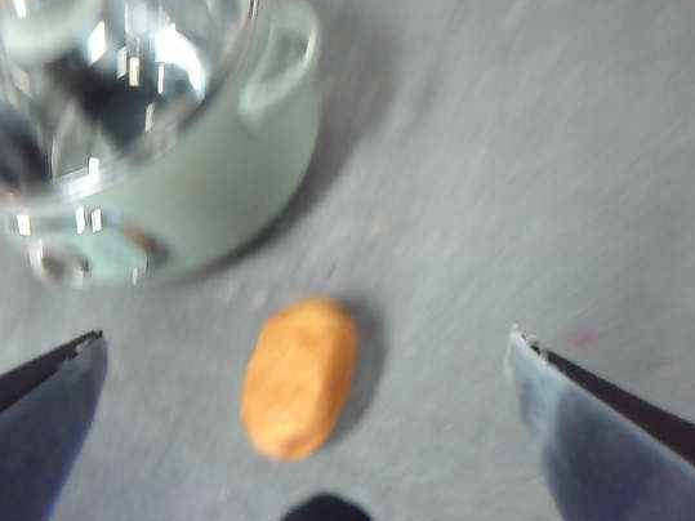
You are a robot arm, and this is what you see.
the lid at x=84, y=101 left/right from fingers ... 185 mm left
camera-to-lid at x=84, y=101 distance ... 462 mm
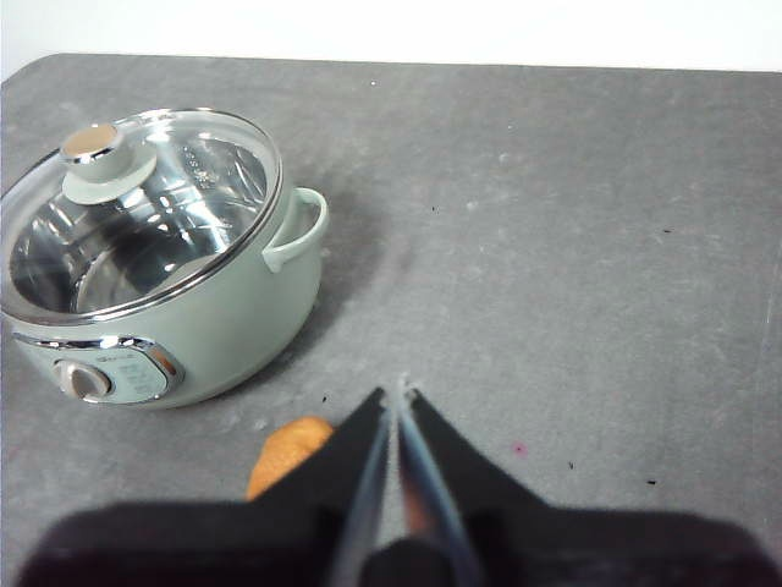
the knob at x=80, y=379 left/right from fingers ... 222 mm left
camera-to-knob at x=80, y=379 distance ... 385 mm
